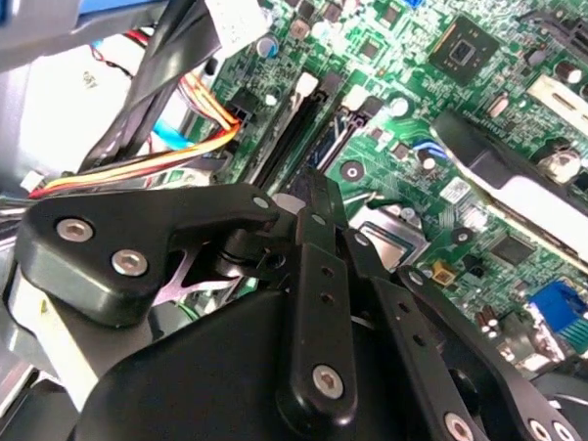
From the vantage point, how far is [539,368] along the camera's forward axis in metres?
0.223

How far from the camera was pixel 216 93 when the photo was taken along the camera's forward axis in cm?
17.9

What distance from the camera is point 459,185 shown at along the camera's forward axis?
0.200 metres

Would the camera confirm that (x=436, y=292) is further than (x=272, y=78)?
No

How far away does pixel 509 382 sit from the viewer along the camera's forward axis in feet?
0.306

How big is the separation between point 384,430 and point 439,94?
151 mm

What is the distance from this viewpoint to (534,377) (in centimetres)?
20.6

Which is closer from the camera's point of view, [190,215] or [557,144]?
[190,215]

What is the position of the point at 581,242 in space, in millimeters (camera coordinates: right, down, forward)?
(98, 7, 132)

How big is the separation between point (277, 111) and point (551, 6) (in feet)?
0.386

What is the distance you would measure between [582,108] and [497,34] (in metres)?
0.047

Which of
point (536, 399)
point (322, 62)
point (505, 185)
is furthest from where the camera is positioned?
point (322, 62)

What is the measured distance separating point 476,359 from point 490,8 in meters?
0.137

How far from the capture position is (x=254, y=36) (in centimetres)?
9.8

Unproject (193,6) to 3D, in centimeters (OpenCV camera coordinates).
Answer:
(-2.8, -6.0, 10.6)

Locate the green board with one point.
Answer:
[405,74]

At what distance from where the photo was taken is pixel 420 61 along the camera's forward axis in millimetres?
168

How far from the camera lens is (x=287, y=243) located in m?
0.118
